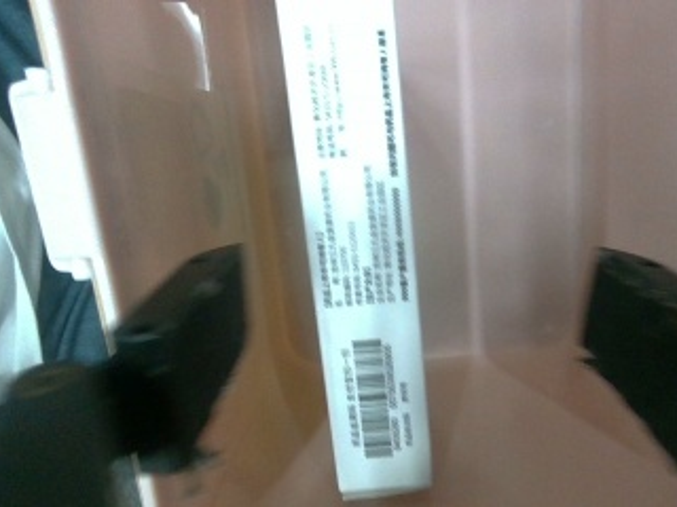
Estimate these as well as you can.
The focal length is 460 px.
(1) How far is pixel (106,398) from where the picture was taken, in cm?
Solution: 6.4 centimetres
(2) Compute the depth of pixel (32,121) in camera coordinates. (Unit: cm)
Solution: 9.1 centimetres
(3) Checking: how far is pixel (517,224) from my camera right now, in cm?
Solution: 21.5 centimetres
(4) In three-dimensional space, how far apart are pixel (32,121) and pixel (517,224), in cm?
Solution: 19.0 centimetres
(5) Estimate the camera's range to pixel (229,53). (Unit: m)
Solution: 0.194 metres
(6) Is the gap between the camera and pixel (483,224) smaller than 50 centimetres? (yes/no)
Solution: Yes
